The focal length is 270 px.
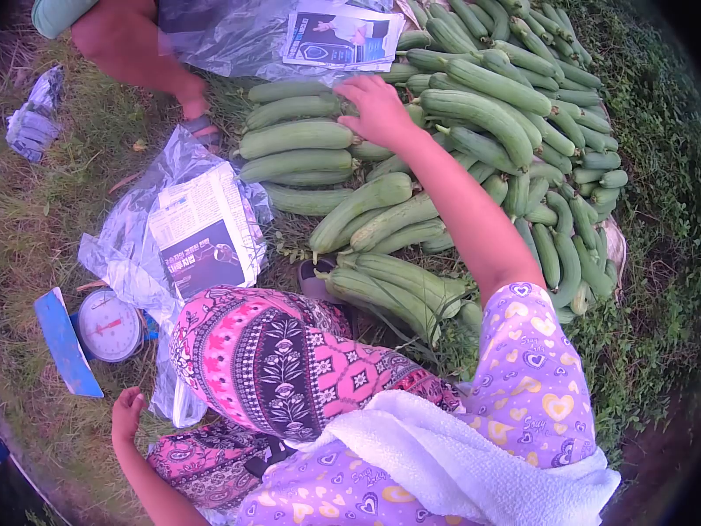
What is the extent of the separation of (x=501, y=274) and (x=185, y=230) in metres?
0.65

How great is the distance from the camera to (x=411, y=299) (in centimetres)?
50.3

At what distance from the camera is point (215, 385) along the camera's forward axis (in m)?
0.19

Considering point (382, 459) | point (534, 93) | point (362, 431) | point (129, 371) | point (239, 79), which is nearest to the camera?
point (382, 459)

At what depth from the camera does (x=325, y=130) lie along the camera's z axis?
18.44 inches

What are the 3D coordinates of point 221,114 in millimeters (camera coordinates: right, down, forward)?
(-305, -360, 521)

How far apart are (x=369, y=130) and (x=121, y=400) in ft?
2.14

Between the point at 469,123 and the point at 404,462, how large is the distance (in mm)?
542

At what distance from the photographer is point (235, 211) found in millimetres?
561

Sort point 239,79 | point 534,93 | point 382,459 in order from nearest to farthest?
1. point 382,459
2. point 534,93
3. point 239,79

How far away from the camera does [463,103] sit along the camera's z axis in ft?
1.27

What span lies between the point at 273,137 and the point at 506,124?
451mm

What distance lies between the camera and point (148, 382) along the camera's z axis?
2.040ft

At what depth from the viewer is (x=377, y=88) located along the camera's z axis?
12.94 inches

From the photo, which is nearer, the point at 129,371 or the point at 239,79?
the point at 239,79

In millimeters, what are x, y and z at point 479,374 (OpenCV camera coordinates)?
(123, 104, 217)

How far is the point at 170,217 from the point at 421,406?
64.9cm

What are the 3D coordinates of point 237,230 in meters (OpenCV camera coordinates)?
(-0.255, -0.075, 0.567)

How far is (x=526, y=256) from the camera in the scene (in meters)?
0.27

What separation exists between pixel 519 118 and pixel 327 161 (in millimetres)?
411

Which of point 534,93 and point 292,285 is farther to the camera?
point 292,285

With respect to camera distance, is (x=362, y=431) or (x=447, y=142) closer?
(x=362, y=431)

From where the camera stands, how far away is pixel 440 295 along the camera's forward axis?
523mm
